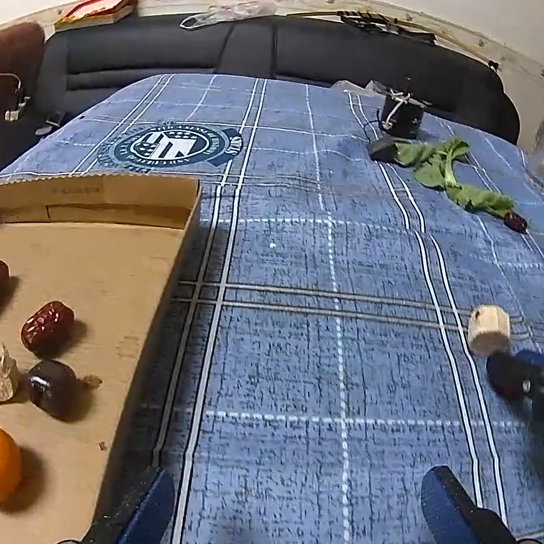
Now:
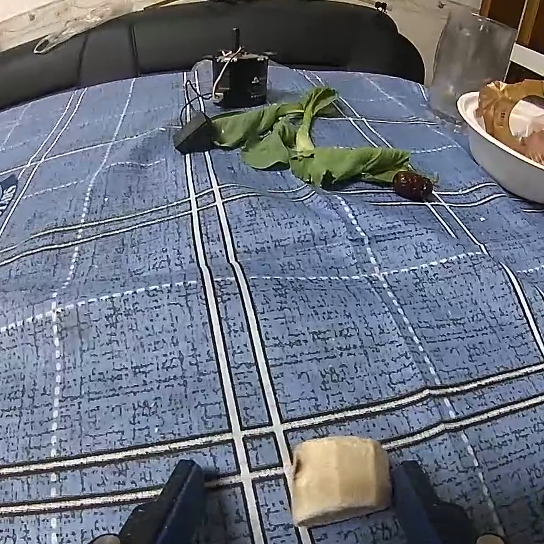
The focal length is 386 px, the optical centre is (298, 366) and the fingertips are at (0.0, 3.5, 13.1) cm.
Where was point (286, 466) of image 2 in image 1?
[459, 326]
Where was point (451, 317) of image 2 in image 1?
[533, 293]
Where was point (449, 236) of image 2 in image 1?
[535, 254]
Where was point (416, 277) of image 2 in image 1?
[516, 269]
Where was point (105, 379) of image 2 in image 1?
[363, 264]
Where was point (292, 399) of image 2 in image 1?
[460, 301]
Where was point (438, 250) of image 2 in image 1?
[528, 259]
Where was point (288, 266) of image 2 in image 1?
[453, 244]
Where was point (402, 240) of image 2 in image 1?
[510, 248]
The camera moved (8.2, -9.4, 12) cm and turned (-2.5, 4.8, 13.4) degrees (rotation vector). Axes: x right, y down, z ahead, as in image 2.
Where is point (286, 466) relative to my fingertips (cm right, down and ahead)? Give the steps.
Same point in image 1: (459, 326)
Lens distortion: too large to triangulate
Estimated depth ≈ 12.9 cm
Right of the camera = (x − centre x) × depth ÷ focal length = (286 − 298) × 12.9 ÷ 386 = -0.4 cm
Down from the camera = (y − centre y) × depth ÷ focal length = (466 − 366) × 12.9 ÷ 386 = 3.3 cm
From the fingertips = (right, down, depth) − fingertips = (-0.4, 3.3, 12.9) − (0.0, 3.5, 13.1) = (-0.4, -0.2, -0.2) cm
Between the fingers? yes
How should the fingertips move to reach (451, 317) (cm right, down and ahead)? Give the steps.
Same point in image 1: (533, 293)
Lens distortion: too large to triangulate
Estimated depth ≈ 17.7 cm
Right of the camera ≈ 7.5 cm
Down from the camera ≈ -2.4 cm
From the fingertips = (right, down, depth) − fingertips = (7.5, -2.4, 17.7) − (0.0, 3.5, 13.1) = (7.5, -5.9, 4.6) cm
Between the fingers? no
